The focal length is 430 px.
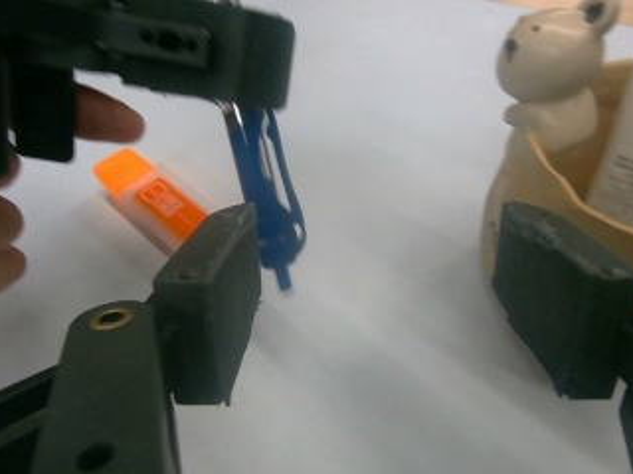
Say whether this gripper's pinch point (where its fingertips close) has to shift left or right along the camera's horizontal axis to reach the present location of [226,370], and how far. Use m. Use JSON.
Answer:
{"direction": "left", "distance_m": 0.033}

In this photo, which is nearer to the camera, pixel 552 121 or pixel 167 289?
pixel 167 289

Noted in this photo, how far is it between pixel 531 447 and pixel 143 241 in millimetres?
199

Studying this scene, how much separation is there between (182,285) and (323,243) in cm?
13.8

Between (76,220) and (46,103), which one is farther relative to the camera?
(76,220)

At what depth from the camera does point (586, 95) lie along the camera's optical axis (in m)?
0.111

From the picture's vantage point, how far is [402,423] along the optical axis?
14.6cm

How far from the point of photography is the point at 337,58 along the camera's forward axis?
32.8 cm

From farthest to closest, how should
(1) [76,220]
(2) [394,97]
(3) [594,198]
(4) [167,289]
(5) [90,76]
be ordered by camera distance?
(5) [90,76] > (2) [394,97] > (1) [76,220] > (3) [594,198] > (4) [167,289]

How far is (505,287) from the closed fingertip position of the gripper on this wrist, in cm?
3.1

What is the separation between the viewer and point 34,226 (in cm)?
26.0

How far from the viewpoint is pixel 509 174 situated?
5.03 inches

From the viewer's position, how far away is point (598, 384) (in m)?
0.073

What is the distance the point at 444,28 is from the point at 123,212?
0.267 metres

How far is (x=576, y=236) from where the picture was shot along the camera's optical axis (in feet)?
0.259

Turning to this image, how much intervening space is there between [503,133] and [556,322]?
18.5 centimetres

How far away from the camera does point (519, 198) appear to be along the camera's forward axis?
12.1cm

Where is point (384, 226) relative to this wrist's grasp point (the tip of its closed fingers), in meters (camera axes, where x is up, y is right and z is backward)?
(0.012, 0.016, -0.095)

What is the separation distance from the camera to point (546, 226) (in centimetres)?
8.4

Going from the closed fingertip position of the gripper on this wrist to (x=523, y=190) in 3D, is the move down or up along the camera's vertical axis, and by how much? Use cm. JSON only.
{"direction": "up", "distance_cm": 2.0}

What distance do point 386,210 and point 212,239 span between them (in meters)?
0.139

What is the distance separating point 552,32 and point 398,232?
4.47 inches

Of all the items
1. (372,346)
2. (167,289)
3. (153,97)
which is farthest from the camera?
(153,97)

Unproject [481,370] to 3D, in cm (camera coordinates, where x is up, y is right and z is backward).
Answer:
(-4.8, 6.0, -15.2)

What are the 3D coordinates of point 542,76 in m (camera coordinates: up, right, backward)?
(0.041, 0.058, -0.105)

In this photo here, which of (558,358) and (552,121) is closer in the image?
(558,358)

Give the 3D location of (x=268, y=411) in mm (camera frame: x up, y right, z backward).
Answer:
(-64, -17, -159)
